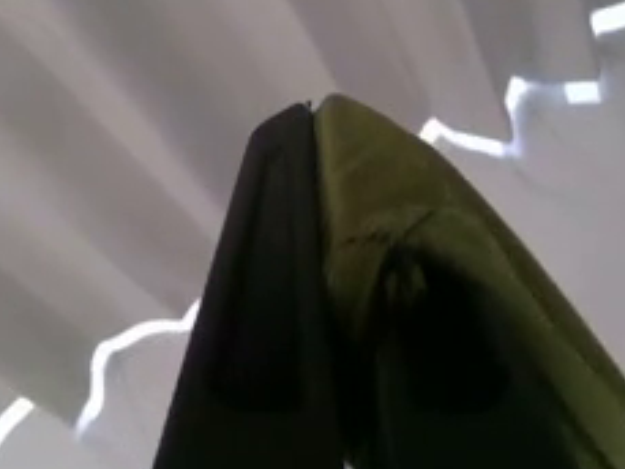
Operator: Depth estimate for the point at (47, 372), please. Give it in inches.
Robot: 56.1 inches.
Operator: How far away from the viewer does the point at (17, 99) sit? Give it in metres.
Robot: 1.054 metres.
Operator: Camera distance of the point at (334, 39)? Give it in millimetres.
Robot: 1189 millimetres.
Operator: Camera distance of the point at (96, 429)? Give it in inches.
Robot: 56.8 inches.
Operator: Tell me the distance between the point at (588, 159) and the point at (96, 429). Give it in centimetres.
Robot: 89.1 centimetres.
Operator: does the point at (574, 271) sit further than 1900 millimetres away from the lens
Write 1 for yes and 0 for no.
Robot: 0
